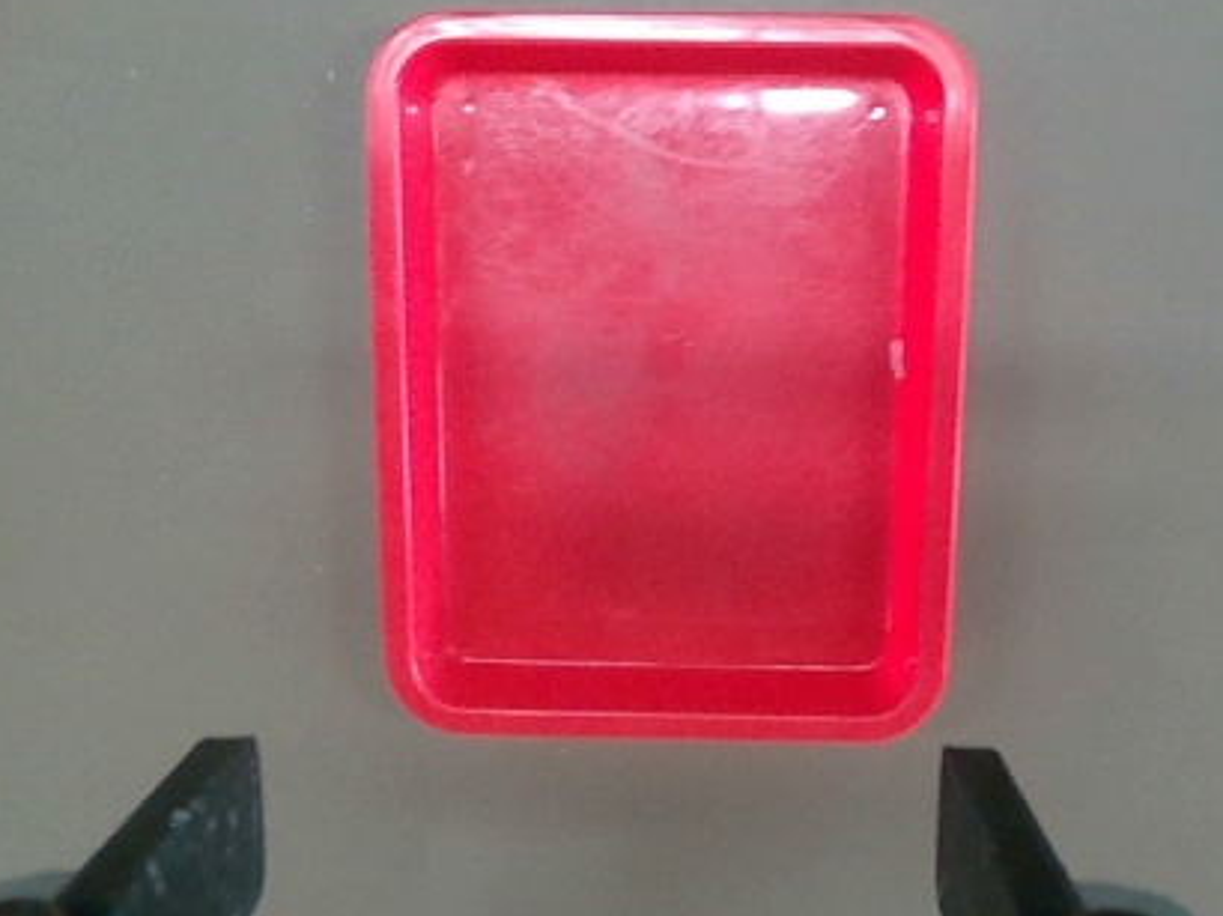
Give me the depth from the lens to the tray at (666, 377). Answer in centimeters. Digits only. 54.7
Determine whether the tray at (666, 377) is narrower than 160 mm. No.
